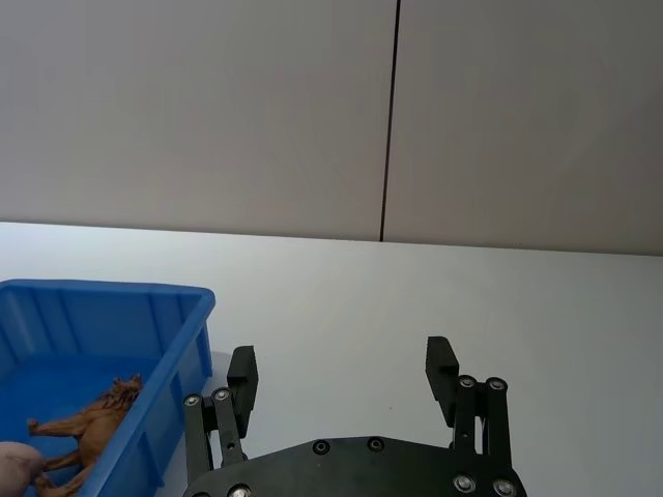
1. Quick one: depth of the box at [105, 298]?
319 millimetres.
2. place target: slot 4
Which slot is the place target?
Slot 4
3. what is distance of pixel [423, 98] to the camera
481 millimetres.
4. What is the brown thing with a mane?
It's a toy animal that looks like a lion or a horse.
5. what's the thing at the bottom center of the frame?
It's a black two-finger robot gripper.
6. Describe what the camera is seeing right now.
An open black gripper is over a white surface, with a blue bin holding toy animals at the left and a plain pale wall or panel behind.
7. Along the viewing direction, how far away is pixel [570, 90]?
458 millimetres.
